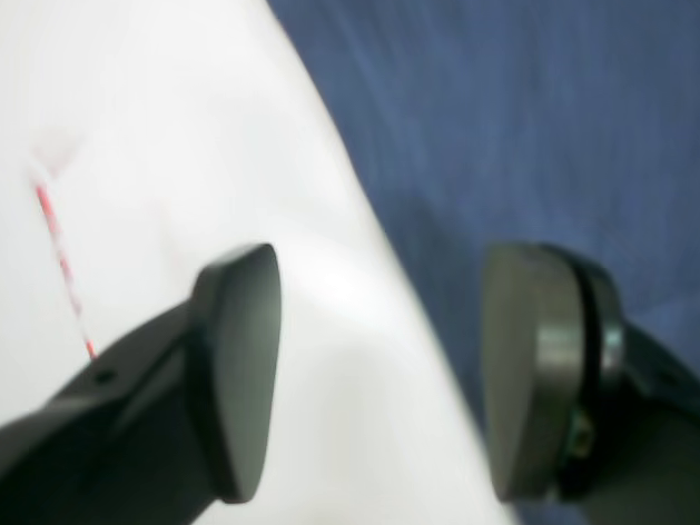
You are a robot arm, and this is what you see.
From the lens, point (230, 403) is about 9.4cm away.
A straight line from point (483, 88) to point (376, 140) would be 3.9cm long.
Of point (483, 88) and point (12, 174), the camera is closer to point (483, 88).
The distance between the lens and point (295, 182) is 22.0cm.
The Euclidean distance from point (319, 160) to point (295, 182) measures 1.3cm.
